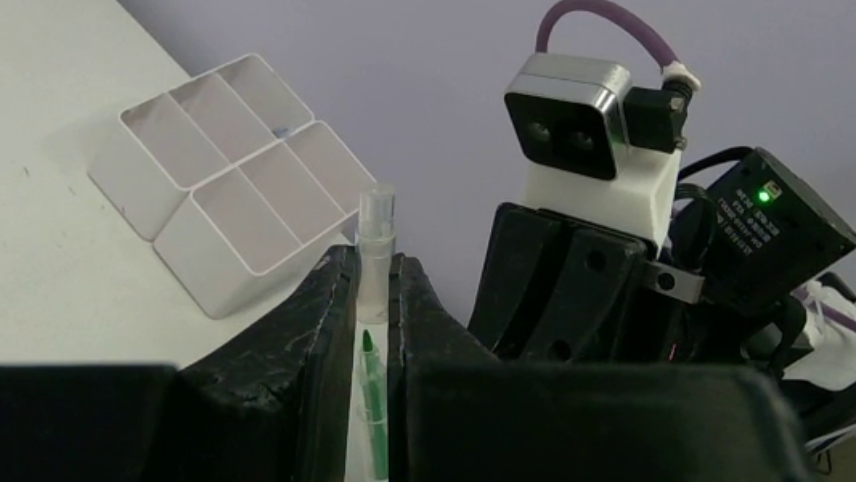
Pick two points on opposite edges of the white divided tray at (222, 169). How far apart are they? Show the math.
Physical size ≈ 19.0 cm
Opposite edges: (155, 243), (308, 111)
Size in pixels = √((308 - 155)² + (243 - 111)²) = 202 px
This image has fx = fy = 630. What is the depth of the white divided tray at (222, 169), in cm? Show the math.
Depth = focal length × physical size / size in pixels = 630 × 19.0 / 202 = 59.3 cm
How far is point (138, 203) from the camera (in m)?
0.541
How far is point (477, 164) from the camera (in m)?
0.731
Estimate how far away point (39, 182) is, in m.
0.518
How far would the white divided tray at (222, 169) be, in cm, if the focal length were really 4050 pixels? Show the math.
Depth = focal length × physical size / size in pixels = 4050 × 19.0 / 202 = 380.9 cm
